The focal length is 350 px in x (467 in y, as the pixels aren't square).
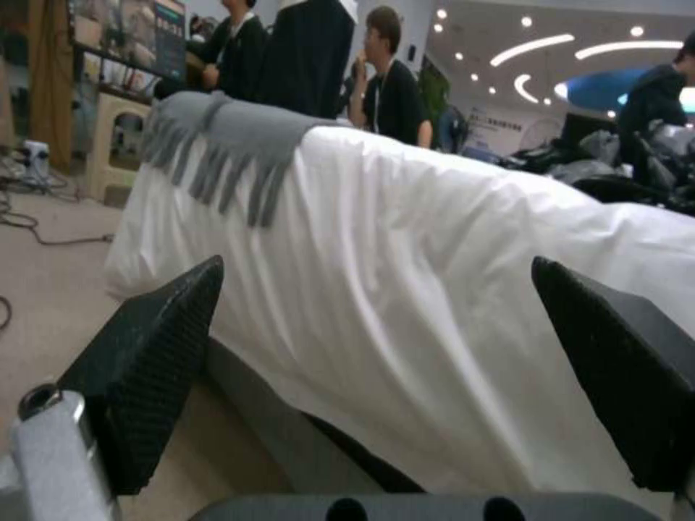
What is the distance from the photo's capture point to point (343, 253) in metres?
0.416

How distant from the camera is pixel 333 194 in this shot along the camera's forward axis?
43.8cm

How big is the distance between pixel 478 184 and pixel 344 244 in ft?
0.513

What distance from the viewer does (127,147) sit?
1808 millimetres

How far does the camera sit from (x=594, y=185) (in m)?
0.489

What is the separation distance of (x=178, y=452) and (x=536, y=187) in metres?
0.719

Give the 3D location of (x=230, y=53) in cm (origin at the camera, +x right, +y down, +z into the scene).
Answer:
(-76.5, -95.9, 219.4)

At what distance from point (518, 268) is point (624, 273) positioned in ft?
0.263

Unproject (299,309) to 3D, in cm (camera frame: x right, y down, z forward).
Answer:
(-6.9, 5.1, 46.1)

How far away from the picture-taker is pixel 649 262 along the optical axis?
28.8cm

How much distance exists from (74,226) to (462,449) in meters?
1.643

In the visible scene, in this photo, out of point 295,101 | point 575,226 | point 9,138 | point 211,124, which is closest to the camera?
point 575,226

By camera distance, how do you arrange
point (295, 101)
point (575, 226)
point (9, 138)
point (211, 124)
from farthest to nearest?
1. point (9, 138)
2. point (295, 101)
3. point (211, 124)
4. point (575, 226)

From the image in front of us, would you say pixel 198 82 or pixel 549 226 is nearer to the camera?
pixel 549 226

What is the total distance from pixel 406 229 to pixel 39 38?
2338 mm

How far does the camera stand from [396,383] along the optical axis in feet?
1.255

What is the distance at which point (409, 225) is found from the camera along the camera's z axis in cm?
38.9

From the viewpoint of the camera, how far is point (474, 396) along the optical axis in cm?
33.7

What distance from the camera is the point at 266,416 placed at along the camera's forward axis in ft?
2.434

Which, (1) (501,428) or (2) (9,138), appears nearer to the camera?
(1) (501,428)

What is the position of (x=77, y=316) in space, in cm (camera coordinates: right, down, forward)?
(-75.3, 12.2, 94.9)

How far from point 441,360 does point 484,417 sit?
2.17 inches

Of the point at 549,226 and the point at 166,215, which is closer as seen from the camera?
the point at 549,226
